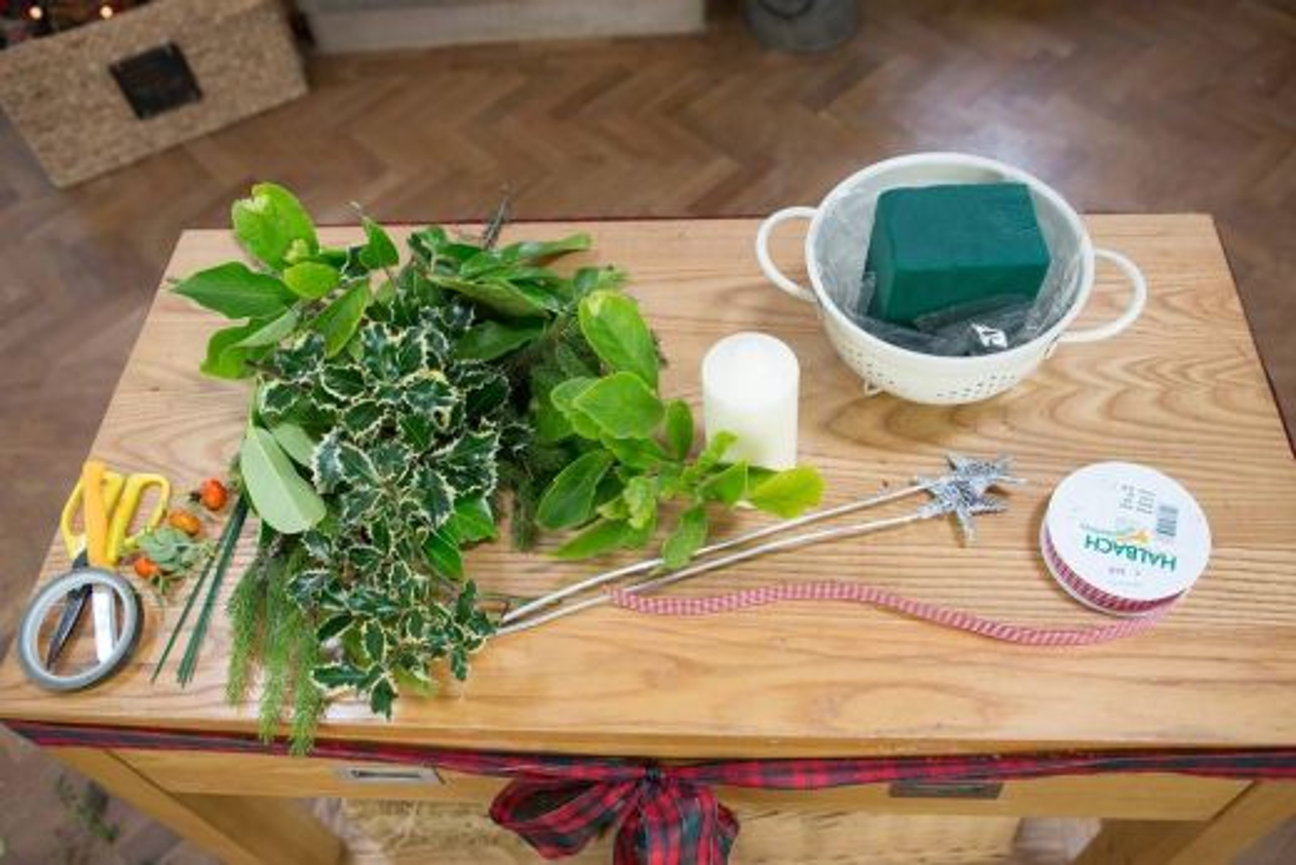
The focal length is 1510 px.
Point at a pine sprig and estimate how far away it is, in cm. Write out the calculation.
Position in the image: (275, 646)
Endpoints: (270, 741), (280, 559)
Size in the image = sqrt((280 - 270)**2 + (741 - 559)**2) = 182 px
Actual size ~ 12.3 cm
Distance from the camera = focal length * actual size / size in the image = 1510 * 12.3 / 182 = 102.0 cm
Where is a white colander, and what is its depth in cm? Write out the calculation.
Position in the image: (915, 367)
Endpoints: (756, 253), (1140, 312)
Size in the image = sqrt((1140 - 756)**2 + (312 - 253)**2) = 389 px
Actual size ~ 27.5 cm
Distance from the camera = focal length * actual size / size in the image = 1510 * 27.5 / 389 = 106.7 cm
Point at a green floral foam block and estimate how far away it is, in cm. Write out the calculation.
Position in the image: (953, 248)
Endpoints: (866, 267), (1038, 230)
Size in the image = sqrt((1038 - 866)**2 + (267 - 230)**2) = 176 px
Actual size ~ 11.9 cm
Distance from the camera = focal length * actual size / size in the image = 1510 * 11.9 / 176 = 102.1 cm
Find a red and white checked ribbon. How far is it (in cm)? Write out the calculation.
Position in the image: (893, 606)
Endpoints: (614, 592), (1157, 621)
Size in the image = sqrt((1157 - 614)**2 + (621 - 592)**2) = 544 px
Actual size ~ 37.2 cm
Distance from the camera = focal length * actual size / size in the image = 1510 * 37.2 / 544 = 103.3 cm
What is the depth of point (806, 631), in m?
1.022
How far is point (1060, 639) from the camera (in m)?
0.998
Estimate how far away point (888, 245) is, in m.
1.029
